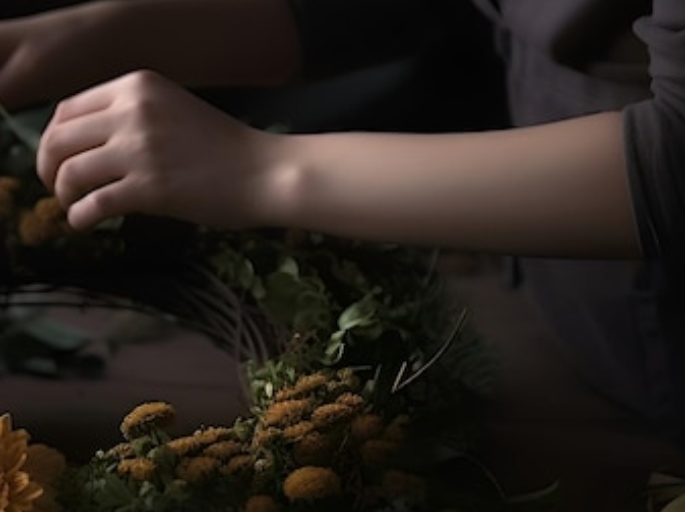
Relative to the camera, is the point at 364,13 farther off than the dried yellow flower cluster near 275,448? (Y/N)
Y
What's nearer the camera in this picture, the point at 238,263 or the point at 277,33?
point at 238,263
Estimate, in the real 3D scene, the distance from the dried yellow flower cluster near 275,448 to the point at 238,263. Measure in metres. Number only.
0.21
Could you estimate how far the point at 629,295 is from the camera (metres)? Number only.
1.45
